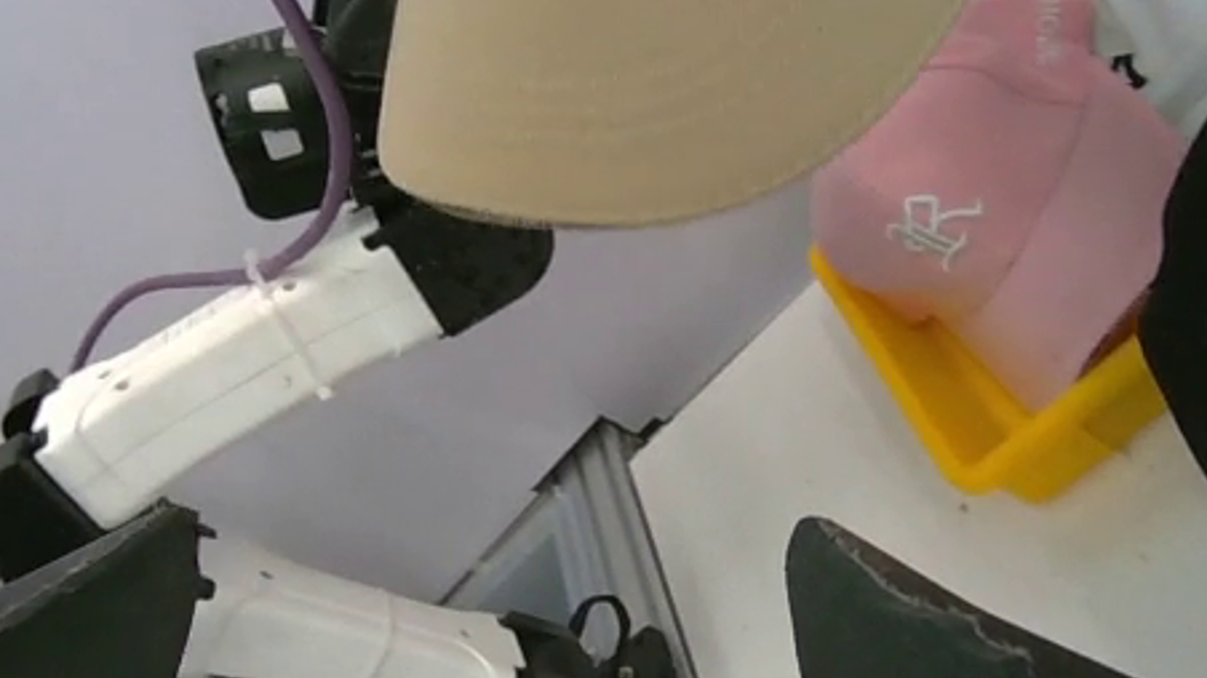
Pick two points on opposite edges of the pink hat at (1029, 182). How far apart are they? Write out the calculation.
Physical size ≈ 16.2 cm
Opposite edges: (911, 316), (1120, 81)
Apparent size = √((1120 − 911)² + (316 − 81)²) = 314 px
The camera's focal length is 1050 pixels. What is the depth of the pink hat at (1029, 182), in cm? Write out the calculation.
Distance = focal length × physical size / apparent size = 1050 × 16.2 / 314 = 54.2 cm
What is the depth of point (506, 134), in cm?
20.8
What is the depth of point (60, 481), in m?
0.461
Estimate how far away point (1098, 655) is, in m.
0.492
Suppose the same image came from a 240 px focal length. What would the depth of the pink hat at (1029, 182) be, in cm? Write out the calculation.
Distance = focal length × physical size / apparent size = 240 × 16.2 / 314 = 12.4 cm
